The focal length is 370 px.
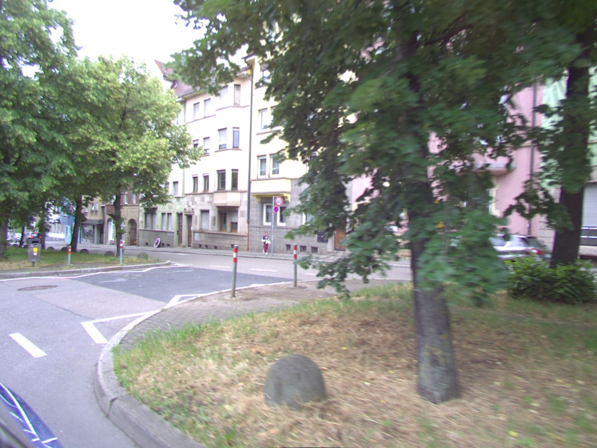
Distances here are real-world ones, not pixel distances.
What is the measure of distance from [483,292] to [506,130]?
593 cm

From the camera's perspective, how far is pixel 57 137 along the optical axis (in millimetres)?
15769

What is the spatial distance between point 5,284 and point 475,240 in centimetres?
1385

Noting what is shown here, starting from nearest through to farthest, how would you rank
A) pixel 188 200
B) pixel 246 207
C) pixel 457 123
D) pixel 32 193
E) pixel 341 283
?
pixel 457 123
pixel 341 283
pixel 32 193
pixel 246 207
pixel 188 200

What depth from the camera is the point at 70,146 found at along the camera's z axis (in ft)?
54.1

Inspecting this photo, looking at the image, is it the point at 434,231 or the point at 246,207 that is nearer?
the point at 434,231

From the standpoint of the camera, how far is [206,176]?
3257 centimetres

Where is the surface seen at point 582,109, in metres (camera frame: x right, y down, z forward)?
(2.55, -1.00, 3.23)

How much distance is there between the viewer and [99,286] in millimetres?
10792

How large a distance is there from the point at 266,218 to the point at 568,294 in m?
22.6

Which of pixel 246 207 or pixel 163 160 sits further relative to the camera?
pixel 246 207

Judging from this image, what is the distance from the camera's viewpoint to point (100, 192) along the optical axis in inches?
854

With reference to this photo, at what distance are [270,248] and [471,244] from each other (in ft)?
80.0

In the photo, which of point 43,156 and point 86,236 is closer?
point 43,156

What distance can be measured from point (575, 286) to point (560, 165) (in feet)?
11.7

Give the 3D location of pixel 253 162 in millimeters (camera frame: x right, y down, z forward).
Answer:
(-3404, -4510, 28096)

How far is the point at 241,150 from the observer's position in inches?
1144

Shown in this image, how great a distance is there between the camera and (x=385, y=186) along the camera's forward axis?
4.28 meters

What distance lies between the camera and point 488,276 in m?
10.6

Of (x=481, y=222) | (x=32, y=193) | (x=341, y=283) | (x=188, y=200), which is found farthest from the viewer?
(x=188, y=200)

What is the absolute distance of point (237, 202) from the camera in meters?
29.1

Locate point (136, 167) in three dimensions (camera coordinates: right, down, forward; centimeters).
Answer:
(-693, -236, 1618)

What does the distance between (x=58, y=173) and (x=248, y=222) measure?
14091 mm
